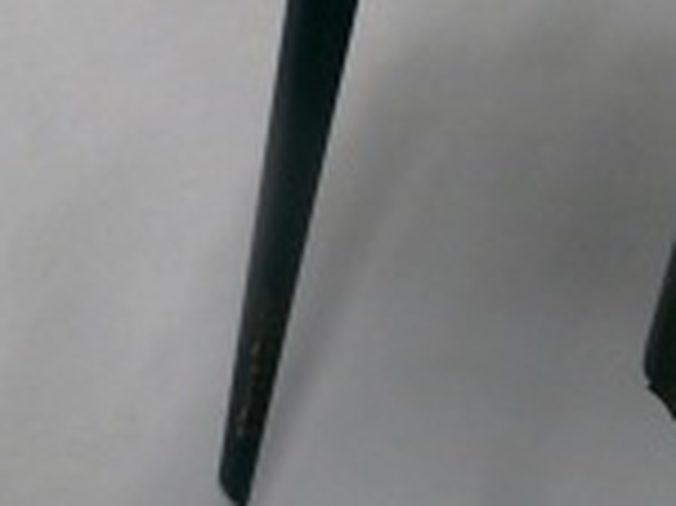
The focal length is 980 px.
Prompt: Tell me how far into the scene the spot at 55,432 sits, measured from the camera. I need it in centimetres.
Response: Approximately 16.9 cm

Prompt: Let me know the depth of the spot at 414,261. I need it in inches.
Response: Approximately 8.6 in

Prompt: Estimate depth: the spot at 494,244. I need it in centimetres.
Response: Approximately 23.0 cm

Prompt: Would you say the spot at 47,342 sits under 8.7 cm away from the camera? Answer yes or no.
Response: No

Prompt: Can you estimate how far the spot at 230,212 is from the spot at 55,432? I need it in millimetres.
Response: Approximately 62 mm

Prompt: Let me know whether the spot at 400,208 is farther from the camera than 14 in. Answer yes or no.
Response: No

